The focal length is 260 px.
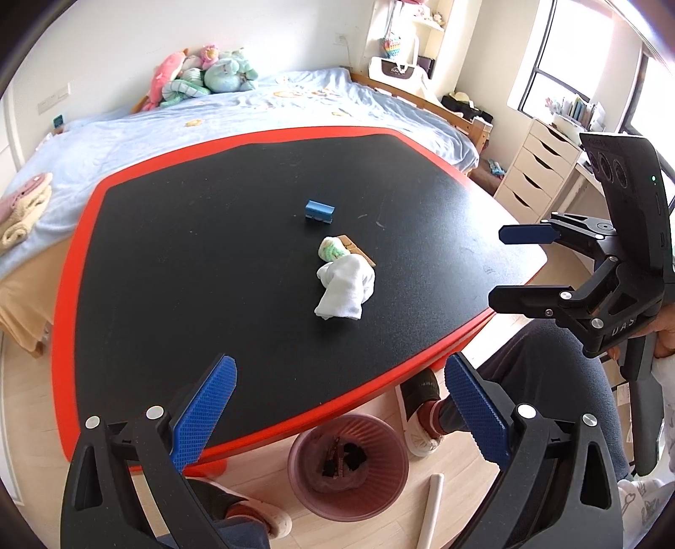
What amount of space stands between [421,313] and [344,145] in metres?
0.381

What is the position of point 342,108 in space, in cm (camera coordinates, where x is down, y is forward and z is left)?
(-71.9, 87.3, -0.9)

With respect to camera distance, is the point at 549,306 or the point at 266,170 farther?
the point at 266,170

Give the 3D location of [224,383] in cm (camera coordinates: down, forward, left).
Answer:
(4.1, 9.7, 4.9)

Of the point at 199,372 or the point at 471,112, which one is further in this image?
the point at 471,112

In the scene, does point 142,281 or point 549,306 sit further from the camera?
point 142,281

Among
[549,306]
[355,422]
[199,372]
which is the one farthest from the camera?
[355,422]

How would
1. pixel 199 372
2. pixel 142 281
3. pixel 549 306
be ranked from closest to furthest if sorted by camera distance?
pixel 549 306, pixel 199 372, pixel 142 281

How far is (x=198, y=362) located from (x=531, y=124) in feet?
5.662

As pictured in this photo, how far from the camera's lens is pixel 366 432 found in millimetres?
474

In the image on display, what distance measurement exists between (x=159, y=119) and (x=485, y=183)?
192.8 centimetres

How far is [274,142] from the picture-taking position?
430 mm

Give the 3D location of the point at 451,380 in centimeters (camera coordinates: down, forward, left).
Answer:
(4.1, 10.1, -4.8)

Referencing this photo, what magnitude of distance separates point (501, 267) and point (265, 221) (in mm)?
318

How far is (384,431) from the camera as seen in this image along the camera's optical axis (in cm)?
41.6

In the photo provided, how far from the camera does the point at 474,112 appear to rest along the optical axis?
58.72 inches

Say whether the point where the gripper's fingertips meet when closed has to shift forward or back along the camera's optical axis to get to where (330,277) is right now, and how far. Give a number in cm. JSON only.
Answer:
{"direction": "forward", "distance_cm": 8.3}

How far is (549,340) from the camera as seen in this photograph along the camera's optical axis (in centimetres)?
22.2

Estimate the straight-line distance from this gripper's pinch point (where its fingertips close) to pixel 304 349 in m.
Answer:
0.081

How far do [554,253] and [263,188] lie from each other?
193.1 centimetres

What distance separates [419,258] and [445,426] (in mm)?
363

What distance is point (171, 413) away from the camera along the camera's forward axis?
0.066m

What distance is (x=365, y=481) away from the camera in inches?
18.63

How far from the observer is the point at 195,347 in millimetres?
188

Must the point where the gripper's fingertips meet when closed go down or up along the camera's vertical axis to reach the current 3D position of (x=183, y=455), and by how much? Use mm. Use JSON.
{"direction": "down", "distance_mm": 19}

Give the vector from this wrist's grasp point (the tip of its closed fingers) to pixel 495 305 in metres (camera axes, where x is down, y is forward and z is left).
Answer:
(-0.024, 0.004, -0.092)

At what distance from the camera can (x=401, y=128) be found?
757 millimetres
